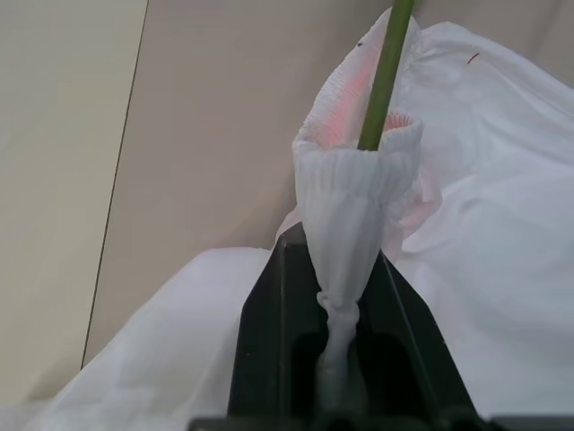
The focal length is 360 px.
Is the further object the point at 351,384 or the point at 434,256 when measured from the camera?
the point at 434,256

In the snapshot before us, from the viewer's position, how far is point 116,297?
249 mm

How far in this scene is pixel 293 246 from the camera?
72mm

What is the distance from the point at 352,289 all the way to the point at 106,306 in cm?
23.9

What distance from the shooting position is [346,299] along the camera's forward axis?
61mm

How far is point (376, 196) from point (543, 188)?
8.19 inches

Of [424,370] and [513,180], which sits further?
[513,180]

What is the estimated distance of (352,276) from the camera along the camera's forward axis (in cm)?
6.1

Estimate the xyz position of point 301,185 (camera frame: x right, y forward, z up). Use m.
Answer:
(0.003, 0.064, 0.006)

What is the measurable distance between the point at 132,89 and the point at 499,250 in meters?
0.316

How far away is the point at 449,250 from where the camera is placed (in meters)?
0.204

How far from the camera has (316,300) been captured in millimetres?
61

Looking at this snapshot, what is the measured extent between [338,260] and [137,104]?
0.302 metres

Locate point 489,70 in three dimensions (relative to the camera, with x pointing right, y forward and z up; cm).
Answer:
(13.5, 23.1, 9.7)

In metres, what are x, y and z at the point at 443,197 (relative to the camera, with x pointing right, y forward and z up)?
(0.097, 0.216, 0.012)

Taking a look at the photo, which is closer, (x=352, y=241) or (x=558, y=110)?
(x=352, y=241)

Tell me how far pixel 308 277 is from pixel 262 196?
0.629 feet

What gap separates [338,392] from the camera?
0.061 metres

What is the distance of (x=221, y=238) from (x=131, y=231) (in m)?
0.073

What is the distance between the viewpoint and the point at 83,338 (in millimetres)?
245

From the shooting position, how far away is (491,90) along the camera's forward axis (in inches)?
8.89
